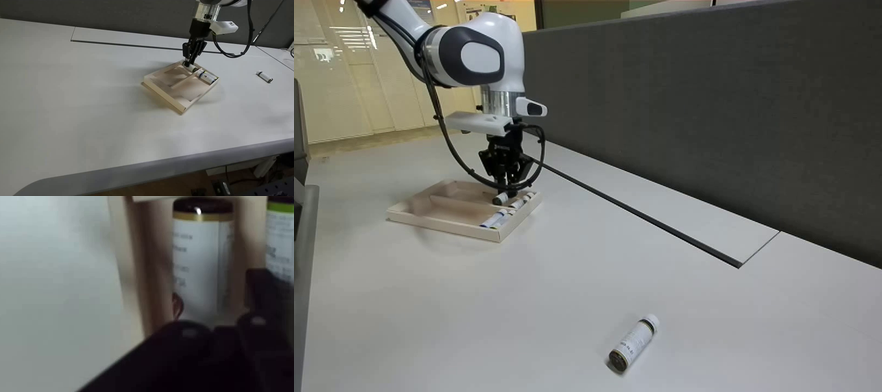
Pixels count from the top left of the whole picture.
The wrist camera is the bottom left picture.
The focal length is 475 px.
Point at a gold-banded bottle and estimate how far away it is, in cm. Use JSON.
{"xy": [201, 261], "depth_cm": 18.0}
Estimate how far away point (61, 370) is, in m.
0.211
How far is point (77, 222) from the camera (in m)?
0.196
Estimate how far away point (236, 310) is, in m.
0.201
